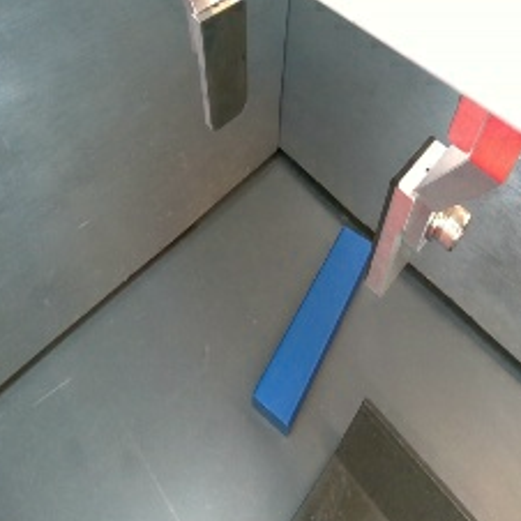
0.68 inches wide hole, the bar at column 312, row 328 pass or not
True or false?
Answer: False
